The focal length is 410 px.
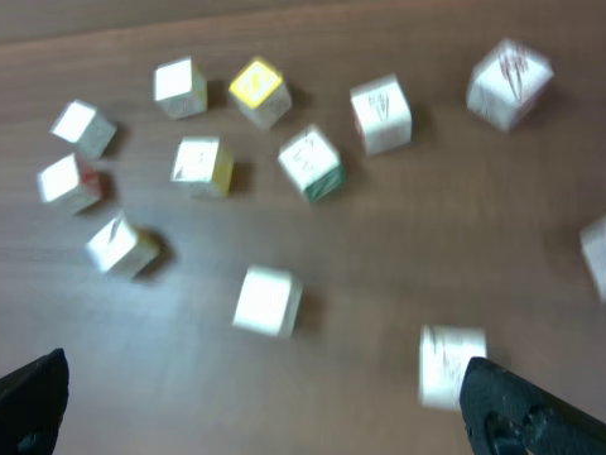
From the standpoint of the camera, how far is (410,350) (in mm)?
243

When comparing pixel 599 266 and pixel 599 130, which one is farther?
pixel 599 130

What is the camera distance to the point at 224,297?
0.903ft

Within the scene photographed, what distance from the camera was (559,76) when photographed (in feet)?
0.895

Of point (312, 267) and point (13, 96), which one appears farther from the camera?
point (13, 96)

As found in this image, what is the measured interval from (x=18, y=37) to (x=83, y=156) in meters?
0.190

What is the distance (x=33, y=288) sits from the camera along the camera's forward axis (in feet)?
1.018

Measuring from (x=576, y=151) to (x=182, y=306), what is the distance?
0.267m

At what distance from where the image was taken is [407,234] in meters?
0.263

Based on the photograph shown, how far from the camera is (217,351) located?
0.265 metres

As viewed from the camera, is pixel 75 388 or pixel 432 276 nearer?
pixel 432 276

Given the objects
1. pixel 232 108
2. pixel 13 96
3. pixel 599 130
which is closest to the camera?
pixel 599 130

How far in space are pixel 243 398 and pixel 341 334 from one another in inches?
2.90

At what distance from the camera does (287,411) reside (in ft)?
0.808

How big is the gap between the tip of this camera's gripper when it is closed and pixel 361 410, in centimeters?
16.6

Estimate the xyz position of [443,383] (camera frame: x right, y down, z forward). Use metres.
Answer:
(0.069, 0.077, 0.209)

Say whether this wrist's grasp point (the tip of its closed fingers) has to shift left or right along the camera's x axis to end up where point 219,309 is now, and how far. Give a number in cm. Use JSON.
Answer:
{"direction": "left", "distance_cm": 4.8}

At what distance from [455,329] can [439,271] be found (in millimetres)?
34

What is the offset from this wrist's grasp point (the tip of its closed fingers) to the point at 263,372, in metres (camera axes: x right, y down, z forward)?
(-0.016, 0.056, 0.161)

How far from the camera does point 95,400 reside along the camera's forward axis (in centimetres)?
27.3

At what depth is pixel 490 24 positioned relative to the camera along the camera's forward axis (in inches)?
11.56

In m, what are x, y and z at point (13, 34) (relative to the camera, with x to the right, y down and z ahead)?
(-0.304, -0.203, 0.400)

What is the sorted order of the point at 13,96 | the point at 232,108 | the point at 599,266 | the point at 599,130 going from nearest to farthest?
the point at 599,266, the point at 599,130, the point at 232,108, the point at 13,96

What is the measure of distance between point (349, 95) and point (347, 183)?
69 mm

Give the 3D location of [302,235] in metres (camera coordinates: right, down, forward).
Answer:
(-0.001, 0.006, 0.277)

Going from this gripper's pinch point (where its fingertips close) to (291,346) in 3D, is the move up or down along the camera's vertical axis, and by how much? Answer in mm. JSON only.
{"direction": "down", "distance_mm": 40}

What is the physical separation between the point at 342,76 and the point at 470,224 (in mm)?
140
